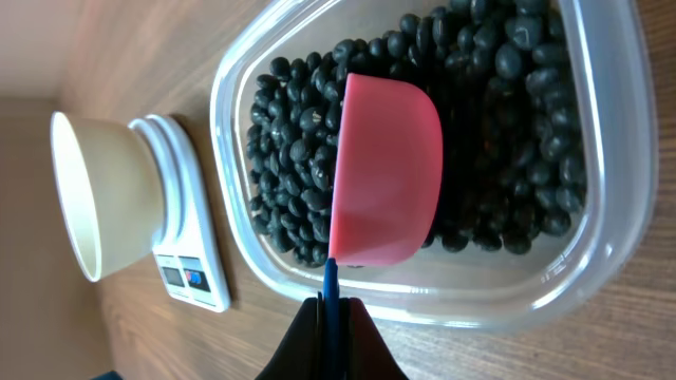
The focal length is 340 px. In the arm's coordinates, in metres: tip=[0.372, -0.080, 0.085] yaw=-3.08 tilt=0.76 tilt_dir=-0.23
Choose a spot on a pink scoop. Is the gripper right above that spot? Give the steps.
Pink scoop: pixel (391, 154)
Spot straight below the gripper: (472, 228)
Error right in the picture ≈ -0.003 m
Error up in the picture ≈ 0.041 m
Picture right, in the arm's axes = (cos(yaw), sin(yaw)) = (cos(-3.08), sin(-3.08)) = (-0.998, -0.062)
Picture up, in the arm's axes = (-sin(yaw), cos(yaw)) = (0.062, -0.998)
Move = error right × picture right + error up × picture up = -0.003 × (-0.998, -0.062) + 0.041 × (0.062, -0.998) = (0.006, -0.041) m
Goal = tip + move = (0.372, -0.080) + (0.006, -0.041) = (0.378, -0.121) m
Length of the move = √(0.006² + (-0.041)²) = 0.041 m
Lined up (within 0.02 m)? 0.041 ≥ 0.02, so no
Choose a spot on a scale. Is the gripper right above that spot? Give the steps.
Scale: pixel (186, 252)
Spot straight below the gripper: (472, 228)
Error right in the picture ≈ -0.292 m
Error up in the picture ≈ -0.096 m
Picture right, in the arm's axes = (cos(yaw), sin(yaw)) = (cos(-3.08), sin(-3.08)) = (-0.998, -0.062)
Picture up, in the arm's axes = (-sin(yaw), cos(yaw)) = (0.062, -0.998)
Move = error right × picture right + error up × picture up = -0.292 × (-0.998, -0.062) + (-0.096) × (0.062, -0.998) = (0.285, 0.114) m
Goal = tip + move = (0.372, -0.080) + (0.285, 0.114) = (0.657, 0.034) m
Length of the move = √(0.285² + 0.114²) = 0.307 m
Lined up (within 0.02 m)? 0.307 ≥ 0.02, so no
